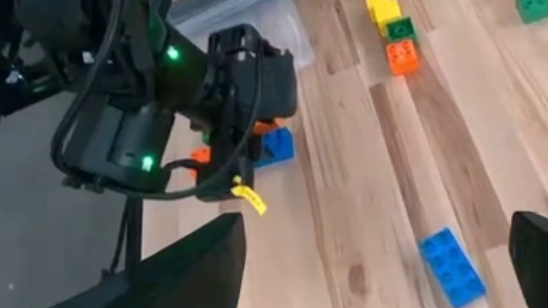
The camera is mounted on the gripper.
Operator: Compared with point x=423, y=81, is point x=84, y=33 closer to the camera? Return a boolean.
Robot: true
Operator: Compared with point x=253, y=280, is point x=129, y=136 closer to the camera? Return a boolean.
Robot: true
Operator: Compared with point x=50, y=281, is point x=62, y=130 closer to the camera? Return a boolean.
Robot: true
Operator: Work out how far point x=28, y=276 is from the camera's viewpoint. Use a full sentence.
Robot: Point x=28, y=276 lies at roughly 1.88 metres from the camera.
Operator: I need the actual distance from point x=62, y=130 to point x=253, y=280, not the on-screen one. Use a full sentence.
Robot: The direct distance between point x=62, y=130 and point x=253, y=280 works out to 0.25 metres.
